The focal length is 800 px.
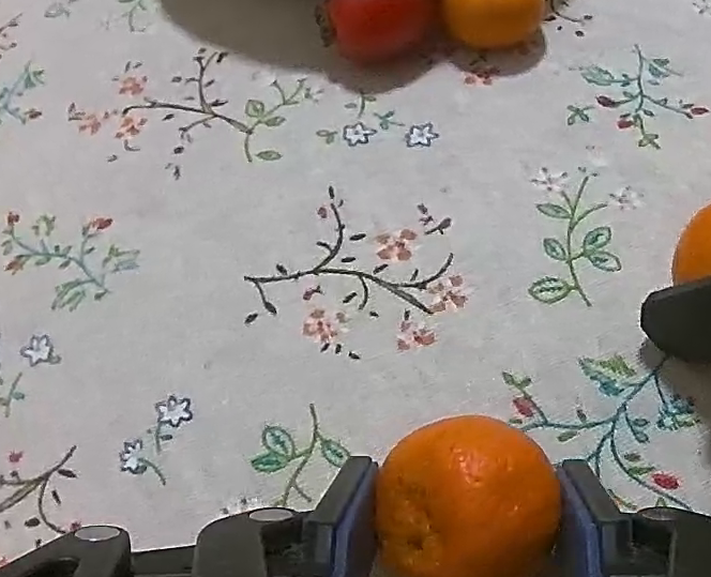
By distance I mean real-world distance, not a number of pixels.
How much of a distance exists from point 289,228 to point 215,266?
0.022 meters

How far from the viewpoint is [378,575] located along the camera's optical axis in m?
0.161

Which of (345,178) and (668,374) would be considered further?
(345,178)

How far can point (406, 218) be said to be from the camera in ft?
0.697

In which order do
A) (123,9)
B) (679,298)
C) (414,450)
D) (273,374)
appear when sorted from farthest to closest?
(123,9), (273,374), (679,298), (414,450)

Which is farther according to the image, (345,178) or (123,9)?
(123,9)

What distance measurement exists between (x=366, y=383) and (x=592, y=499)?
0.256ft

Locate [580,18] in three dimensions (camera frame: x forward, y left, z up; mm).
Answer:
(247, -72, 90)

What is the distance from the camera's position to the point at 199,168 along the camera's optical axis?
0.768 feet

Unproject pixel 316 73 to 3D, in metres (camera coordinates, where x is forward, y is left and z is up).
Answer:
(0.250, 0.013, 0.068)

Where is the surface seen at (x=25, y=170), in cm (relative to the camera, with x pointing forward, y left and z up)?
(24.6, 10.9, 3.8)

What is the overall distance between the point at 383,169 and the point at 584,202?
56mm

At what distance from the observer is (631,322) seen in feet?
0.609

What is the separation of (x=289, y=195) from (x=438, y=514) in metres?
0.119

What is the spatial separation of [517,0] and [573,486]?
15.8cm

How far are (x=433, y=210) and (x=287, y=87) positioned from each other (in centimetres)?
7.0

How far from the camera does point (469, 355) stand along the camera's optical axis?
0.615 feet

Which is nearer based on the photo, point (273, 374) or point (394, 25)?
point (273, 374)

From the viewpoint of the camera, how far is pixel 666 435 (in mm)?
168

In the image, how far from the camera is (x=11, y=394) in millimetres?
199

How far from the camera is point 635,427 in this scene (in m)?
0.171

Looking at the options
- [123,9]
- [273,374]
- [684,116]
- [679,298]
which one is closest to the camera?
[679,298]

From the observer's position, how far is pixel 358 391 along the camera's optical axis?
7.34 inches
